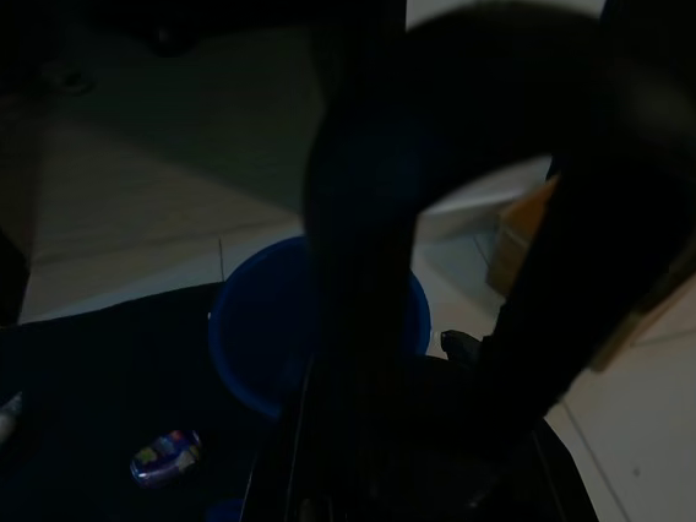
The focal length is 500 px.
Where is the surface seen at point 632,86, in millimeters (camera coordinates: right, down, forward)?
(22, -14, 38)

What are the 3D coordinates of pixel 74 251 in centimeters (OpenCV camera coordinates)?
(-50.8, -1.7, 92.8)

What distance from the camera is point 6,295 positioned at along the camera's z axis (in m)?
0.82

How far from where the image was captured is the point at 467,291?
83.9cm

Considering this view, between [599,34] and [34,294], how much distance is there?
3.287ft

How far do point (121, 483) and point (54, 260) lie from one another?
465 millimetres

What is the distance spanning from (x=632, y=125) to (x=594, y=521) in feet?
0.17

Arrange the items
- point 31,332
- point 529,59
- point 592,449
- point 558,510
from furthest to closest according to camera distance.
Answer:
1. point 31,332
2. point 592,449
3. point 558,510
4. point 529,59

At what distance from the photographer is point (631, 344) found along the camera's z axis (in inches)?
30.74

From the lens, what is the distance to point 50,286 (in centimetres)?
87.7

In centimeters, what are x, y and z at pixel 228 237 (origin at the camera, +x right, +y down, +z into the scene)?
(-22.5, -4.5, 94.0)

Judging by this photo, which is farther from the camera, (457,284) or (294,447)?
(457,284)

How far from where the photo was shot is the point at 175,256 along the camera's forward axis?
91.2 centimetres

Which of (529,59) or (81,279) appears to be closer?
(529,59)

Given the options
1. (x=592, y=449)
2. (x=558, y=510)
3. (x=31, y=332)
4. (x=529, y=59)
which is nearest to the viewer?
(x=529, y=59)

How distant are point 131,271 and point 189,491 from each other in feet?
1.38

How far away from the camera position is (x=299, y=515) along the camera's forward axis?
6.0 cm

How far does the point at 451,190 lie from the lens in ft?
0.14

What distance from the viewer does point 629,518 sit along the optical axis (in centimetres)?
62.7

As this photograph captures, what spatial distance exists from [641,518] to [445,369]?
0.73 metres

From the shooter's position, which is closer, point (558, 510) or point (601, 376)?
point (558, 510)

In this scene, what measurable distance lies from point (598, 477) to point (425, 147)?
0.77 m

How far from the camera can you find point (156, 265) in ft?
2.96
